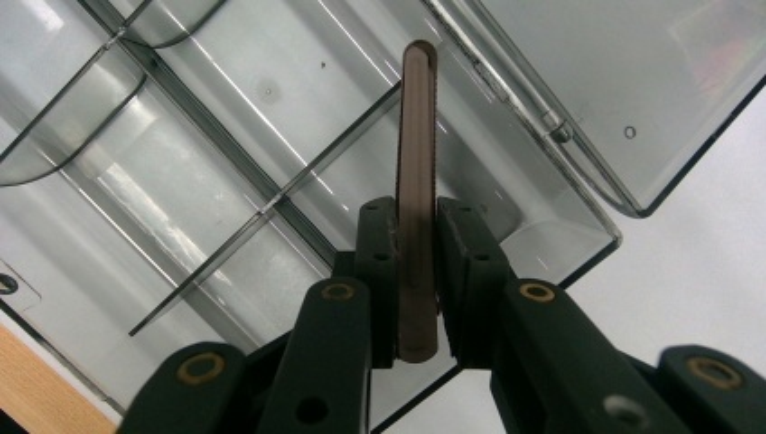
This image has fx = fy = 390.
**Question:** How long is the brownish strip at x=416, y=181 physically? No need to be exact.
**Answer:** about 7 centimetres

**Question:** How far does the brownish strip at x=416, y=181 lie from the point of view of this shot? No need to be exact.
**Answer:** about 9 centimetres

